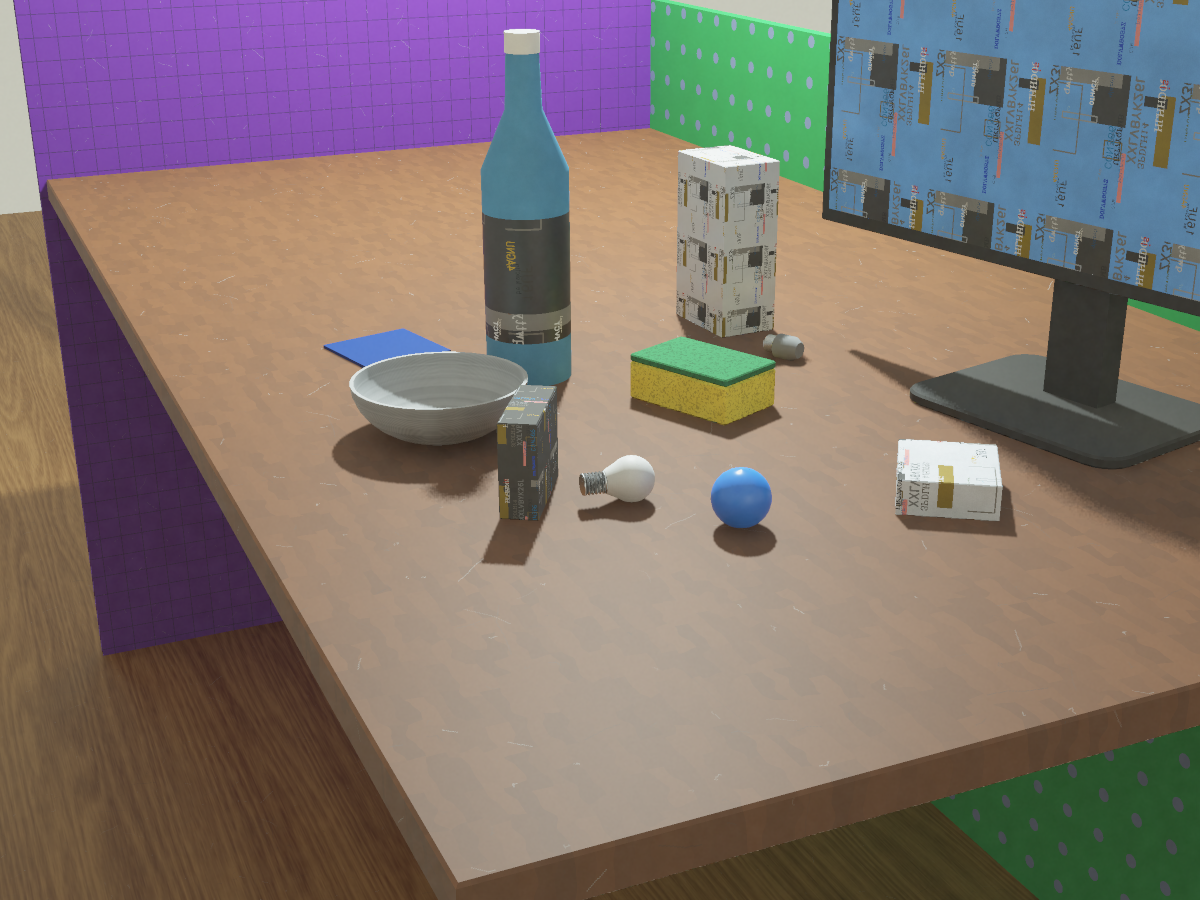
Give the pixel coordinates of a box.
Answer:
[727, 239]

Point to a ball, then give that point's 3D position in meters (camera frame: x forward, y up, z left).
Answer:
(741, 497), at (1.090, -0.033, -0.097)

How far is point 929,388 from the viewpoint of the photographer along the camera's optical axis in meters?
1.358

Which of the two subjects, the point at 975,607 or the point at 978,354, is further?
the point at 978,354

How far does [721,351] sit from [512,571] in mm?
385

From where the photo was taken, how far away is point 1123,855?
5.797 feet

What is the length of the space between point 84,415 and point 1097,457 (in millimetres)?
1629

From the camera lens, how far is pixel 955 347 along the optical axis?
58.91 inches

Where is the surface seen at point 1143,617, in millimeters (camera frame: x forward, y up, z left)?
(987, -104, -338)

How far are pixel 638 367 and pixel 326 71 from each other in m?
1.186

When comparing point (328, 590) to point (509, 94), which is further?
point (509, 94)

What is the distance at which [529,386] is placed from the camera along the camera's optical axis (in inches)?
46.33

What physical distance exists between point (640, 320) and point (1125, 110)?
534mm

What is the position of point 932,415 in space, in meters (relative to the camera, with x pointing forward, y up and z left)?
(1.325, 0.029, -0.278)

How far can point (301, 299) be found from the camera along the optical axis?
1.660 meters

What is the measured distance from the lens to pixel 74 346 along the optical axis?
7.629 feet

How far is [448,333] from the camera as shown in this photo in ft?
5.073

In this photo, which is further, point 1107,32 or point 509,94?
point 509,94

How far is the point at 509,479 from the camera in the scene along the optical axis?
3.672ft
